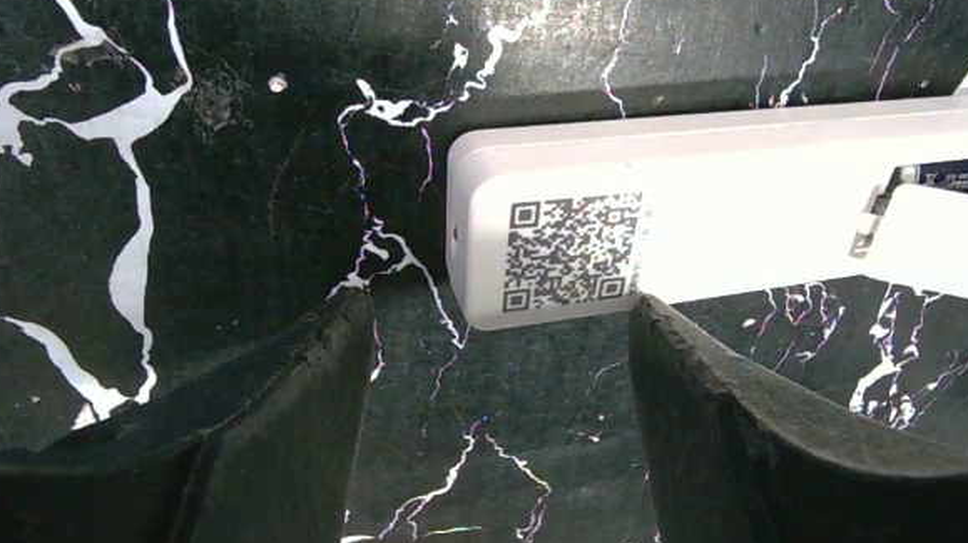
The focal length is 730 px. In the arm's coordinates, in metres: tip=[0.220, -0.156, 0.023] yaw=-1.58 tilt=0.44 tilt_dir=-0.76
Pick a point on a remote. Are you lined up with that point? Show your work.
Remote: at (749, 191)
Going straight down, the gripper lands at: (497, 308)
Offset right in the image: about 0.047 m
Offset up in the image: about 0.027 m
Image right, in the arm's axes = (cos(yaw), sin(yaw)) = (cos(-1.58), sin(-1.58)) = (-0.009, -1.000)
Image up, in the arm's axes = (-sin(yaw), cos(yaw)) = (1.000, -0.009)
Move = offset right * image right + offset up * image up = 0.047 * (-0.009, -1.000) + 0.027 * (1.000, -0.009) = (0.027, -0.047) m
Goal = tip + move = (0.220, -0.156) + (0.027, -0.047) = (0.247, -0.203) m
Length of the move = sqrt(0.027^2 + (-0.047)^2) = 0.054 m
Lined up (within 0.02 m)? 0.054 >= 0.02, so no
